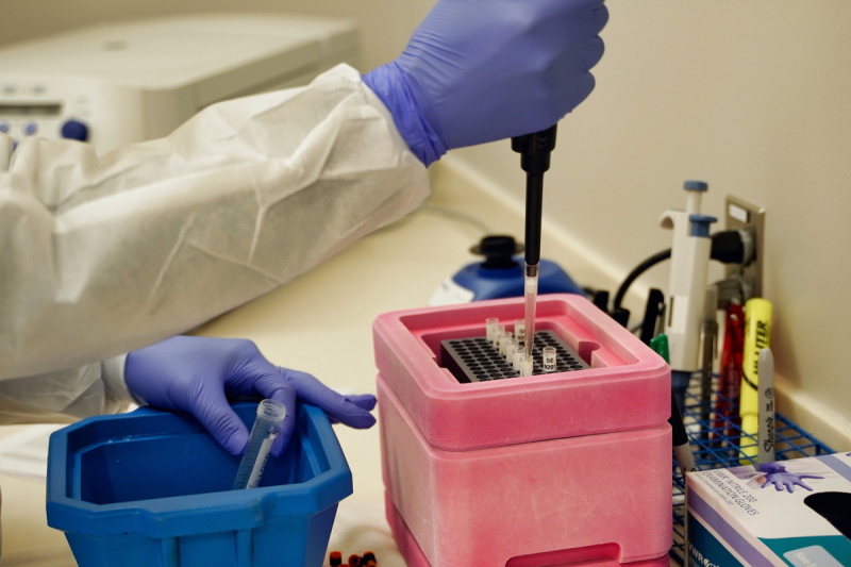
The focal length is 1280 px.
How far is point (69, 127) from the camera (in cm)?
119.4
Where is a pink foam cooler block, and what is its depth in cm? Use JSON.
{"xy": [524, 444], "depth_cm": 74.3}
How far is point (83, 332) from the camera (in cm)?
73.4
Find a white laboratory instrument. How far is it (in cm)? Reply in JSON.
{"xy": [686, 285], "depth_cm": 97.5}
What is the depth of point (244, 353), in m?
0.896
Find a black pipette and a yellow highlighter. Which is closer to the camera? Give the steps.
Black pipette: pixel (533, 213), depth ~ 80.4 cm
Yellow highlighter: pixel (751, 368), depth ~ 93.2 cm
Compare the depths: 80.4 < 93.2
Answer: black pipette
